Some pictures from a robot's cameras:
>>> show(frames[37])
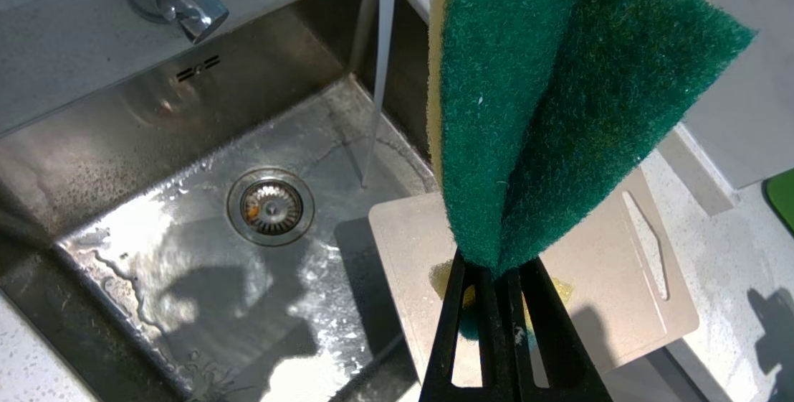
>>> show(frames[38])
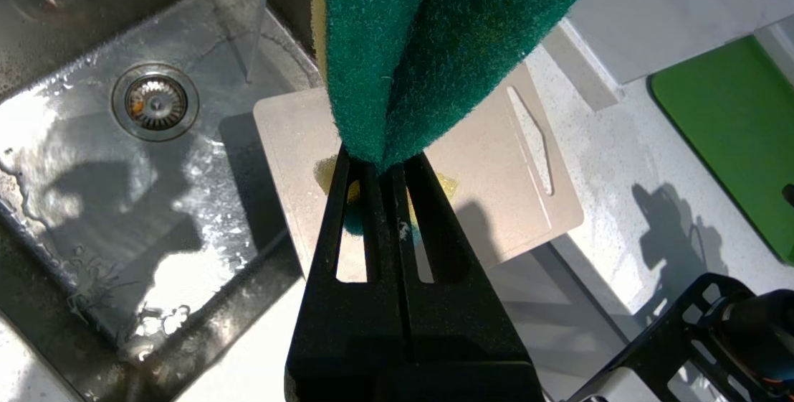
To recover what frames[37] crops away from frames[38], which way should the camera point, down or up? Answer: down
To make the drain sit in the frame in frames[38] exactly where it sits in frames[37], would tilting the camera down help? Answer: no
